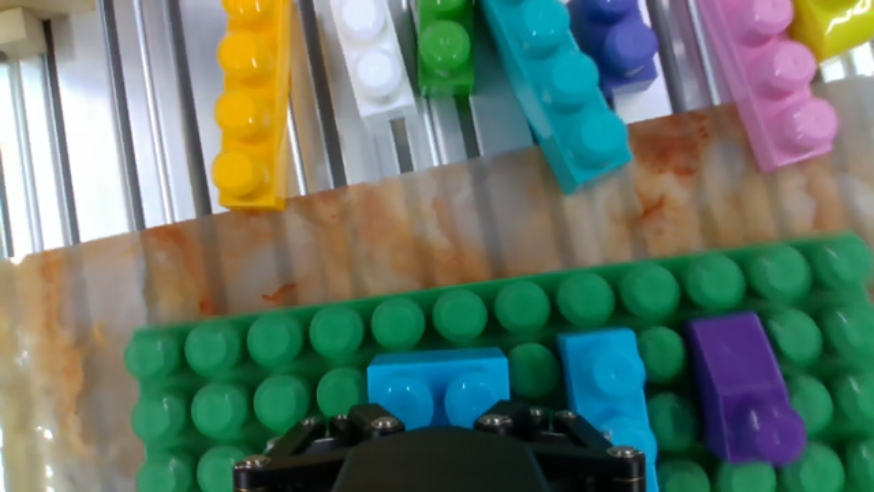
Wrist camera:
Operator: How long does the purple brick at pixel column 740, row 383 measure from end to end?
Robot: Somewhere around 62 mm.
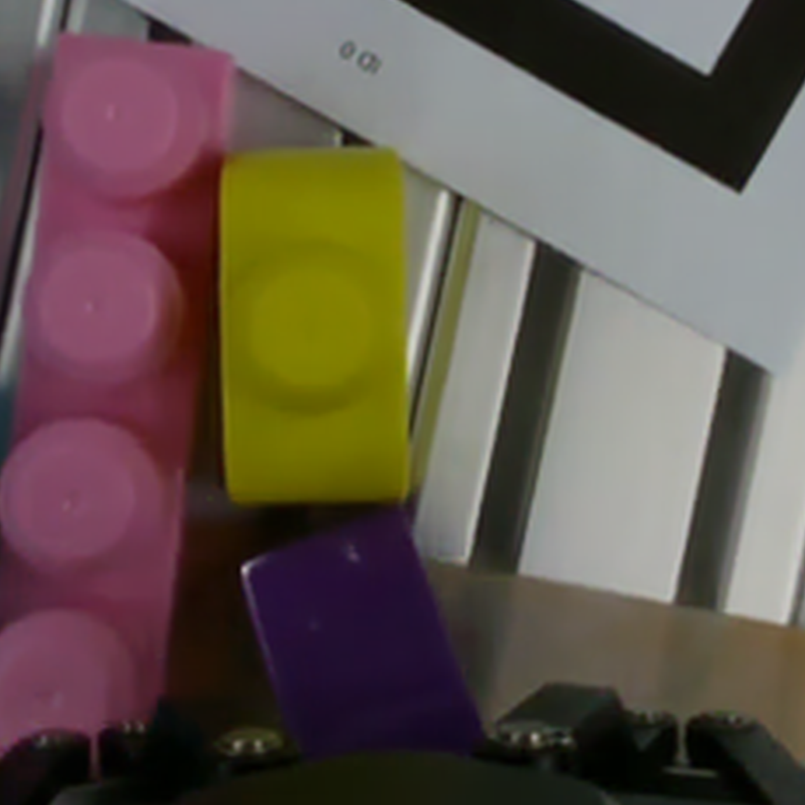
Operator: How long does the yellow brick at pixel column 309, row 320 measure from end to end?
Robot: Somewhere around 60 mm.
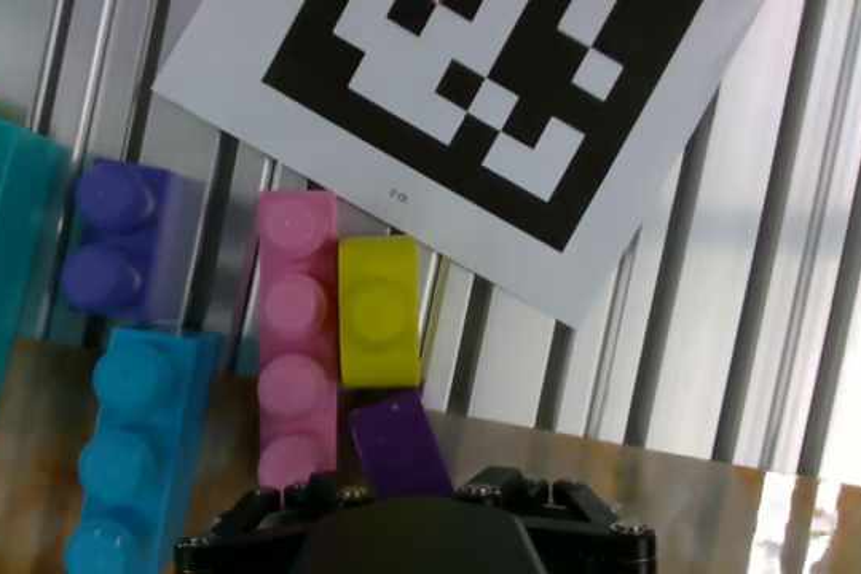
Operator: How long does the yellow block at pixel column 378, row 313 measure from end to end?
Robot: Somewhere around 59 mm.
